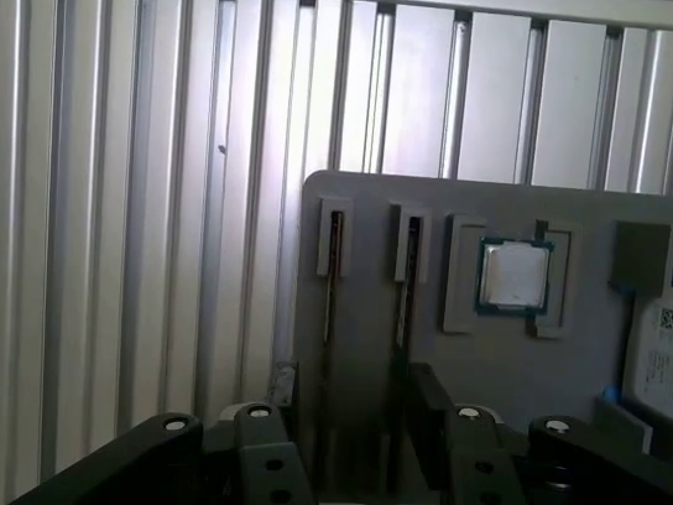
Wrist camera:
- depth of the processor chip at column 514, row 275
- Roughly 24.1 cm.
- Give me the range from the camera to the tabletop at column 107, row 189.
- Roughly 24.4 cm.
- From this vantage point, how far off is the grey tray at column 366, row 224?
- Roughly 24.5 cm.
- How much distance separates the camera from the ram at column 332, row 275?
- Roughly 24.5 cm.
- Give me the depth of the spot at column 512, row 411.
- Roughly 26.1 cm.
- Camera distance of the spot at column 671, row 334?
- Roughly 22.8 cm.
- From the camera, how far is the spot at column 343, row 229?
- Roughly 23.5 cm.
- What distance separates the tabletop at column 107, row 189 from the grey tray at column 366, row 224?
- Roughly 13.3 cm.
